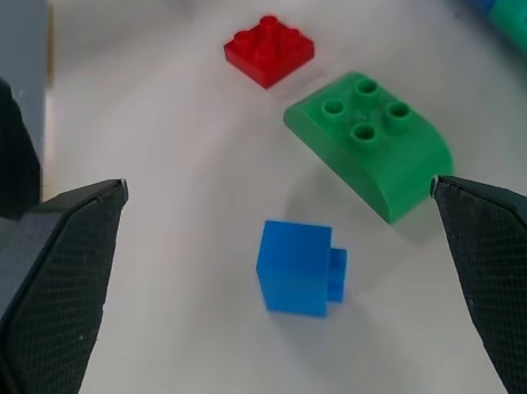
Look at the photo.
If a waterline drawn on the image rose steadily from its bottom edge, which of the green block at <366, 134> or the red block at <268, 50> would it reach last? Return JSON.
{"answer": "the red block"}
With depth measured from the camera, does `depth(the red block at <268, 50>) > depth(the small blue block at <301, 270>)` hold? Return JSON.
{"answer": "yes"}
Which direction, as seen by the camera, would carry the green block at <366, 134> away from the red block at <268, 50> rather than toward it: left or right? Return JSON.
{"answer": "right"}
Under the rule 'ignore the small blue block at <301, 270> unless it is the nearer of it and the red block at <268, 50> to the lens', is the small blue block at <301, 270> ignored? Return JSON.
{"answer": "no"}
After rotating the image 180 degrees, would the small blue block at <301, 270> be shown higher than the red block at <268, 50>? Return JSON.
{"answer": "yes"}
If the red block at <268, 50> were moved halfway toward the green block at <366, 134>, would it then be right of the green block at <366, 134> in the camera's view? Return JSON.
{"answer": "no"}
